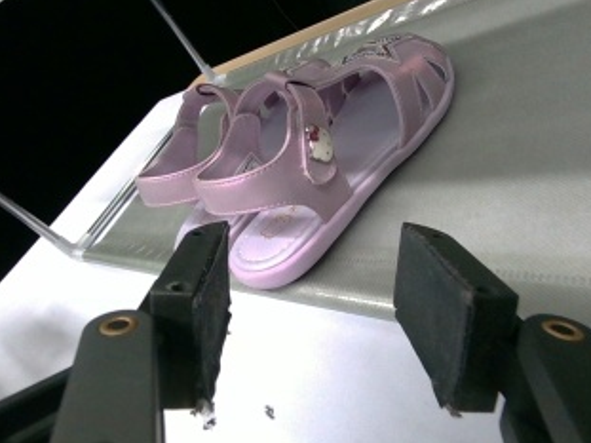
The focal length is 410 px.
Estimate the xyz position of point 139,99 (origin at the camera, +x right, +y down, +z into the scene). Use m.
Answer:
(-0.438, -0.342, 1.136)

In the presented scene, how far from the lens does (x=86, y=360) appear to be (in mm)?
56

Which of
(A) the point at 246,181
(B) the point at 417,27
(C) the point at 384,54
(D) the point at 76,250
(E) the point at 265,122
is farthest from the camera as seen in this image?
(D) the point at 76,250

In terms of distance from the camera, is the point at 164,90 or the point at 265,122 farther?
the point at 164,90

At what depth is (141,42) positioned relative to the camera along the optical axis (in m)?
1.12

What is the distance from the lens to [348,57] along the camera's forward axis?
0.719ft

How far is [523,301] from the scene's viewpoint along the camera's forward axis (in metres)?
0.14

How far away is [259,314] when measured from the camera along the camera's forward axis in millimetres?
206

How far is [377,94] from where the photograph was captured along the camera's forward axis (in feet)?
0.85

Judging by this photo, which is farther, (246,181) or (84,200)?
(84,200)

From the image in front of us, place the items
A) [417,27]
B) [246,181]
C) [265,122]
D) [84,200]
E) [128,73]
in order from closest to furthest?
[246,181], [265,122], [417,27], [84,200], [128,73]

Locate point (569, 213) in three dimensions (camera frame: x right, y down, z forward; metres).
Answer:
(0.096, -0.003, 0.150)

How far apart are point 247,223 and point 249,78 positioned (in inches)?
9.83

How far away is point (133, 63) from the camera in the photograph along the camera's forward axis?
1110 mm

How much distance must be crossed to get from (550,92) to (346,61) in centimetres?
9.5

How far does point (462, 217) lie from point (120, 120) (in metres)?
1.12

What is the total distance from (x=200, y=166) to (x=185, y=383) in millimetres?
155

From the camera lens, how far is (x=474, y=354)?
7.2cm

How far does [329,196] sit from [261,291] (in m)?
0.06

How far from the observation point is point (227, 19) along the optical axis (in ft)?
4.37

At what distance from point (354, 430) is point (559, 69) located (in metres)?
0.18

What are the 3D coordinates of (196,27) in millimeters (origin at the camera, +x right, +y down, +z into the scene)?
(-307, -601, 1261)

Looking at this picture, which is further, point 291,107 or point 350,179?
point 350,179
